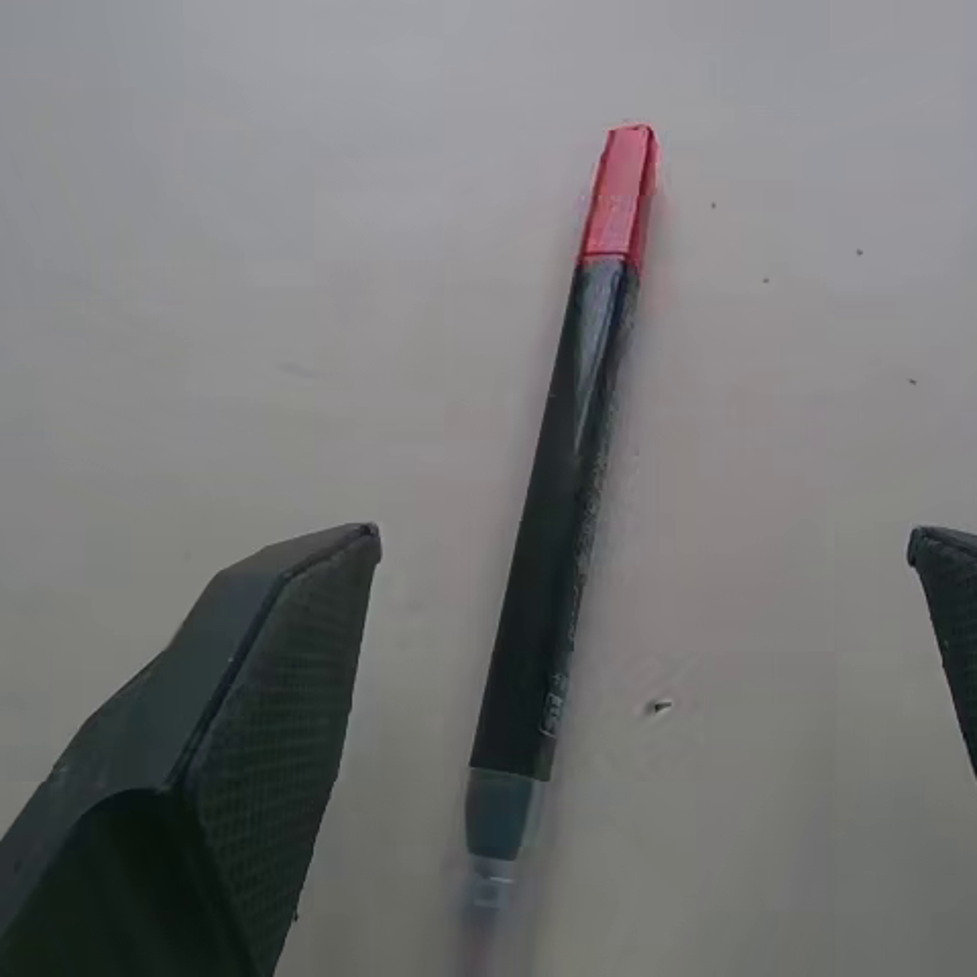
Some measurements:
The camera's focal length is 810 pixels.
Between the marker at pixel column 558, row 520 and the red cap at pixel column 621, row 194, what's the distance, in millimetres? 64 mm
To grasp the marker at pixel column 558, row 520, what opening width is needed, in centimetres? 1.0 cm
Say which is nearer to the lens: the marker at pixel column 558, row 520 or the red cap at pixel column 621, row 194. the marker
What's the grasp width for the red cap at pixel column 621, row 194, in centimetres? 1.0 cm
